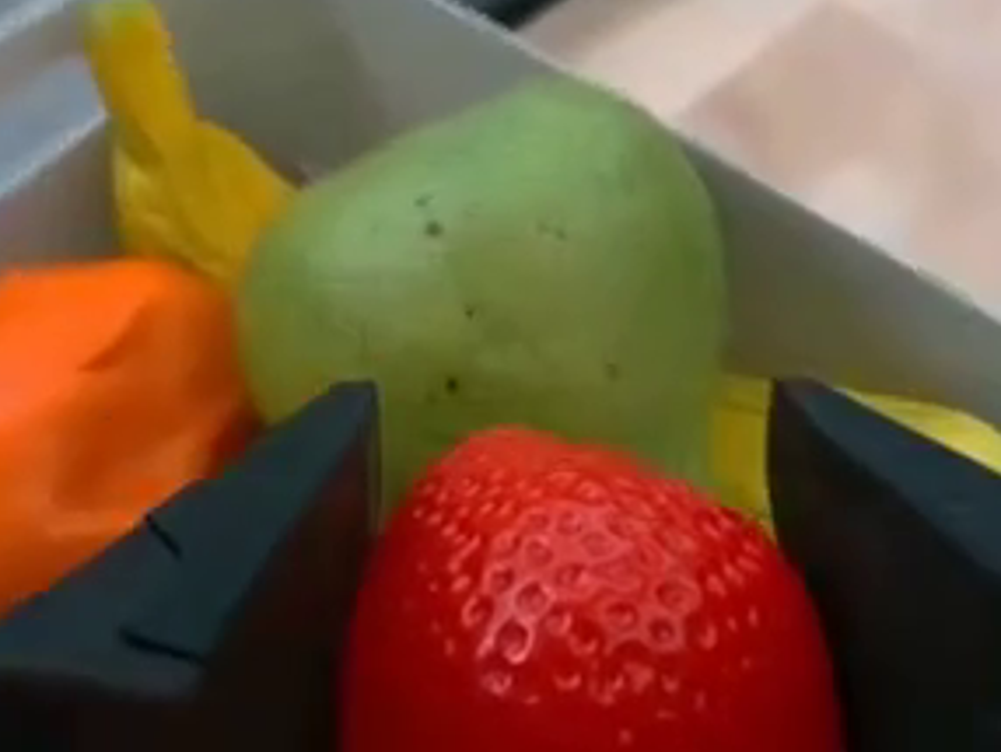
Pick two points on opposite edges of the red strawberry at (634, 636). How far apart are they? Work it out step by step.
True size ~ 3.6 cm
Edge pixels: (351, 636), (820, 636)
Apparent size = 820 - 351 = 469 px
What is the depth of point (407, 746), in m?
0.080
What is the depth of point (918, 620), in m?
0.078
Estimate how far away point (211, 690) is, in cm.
5.8
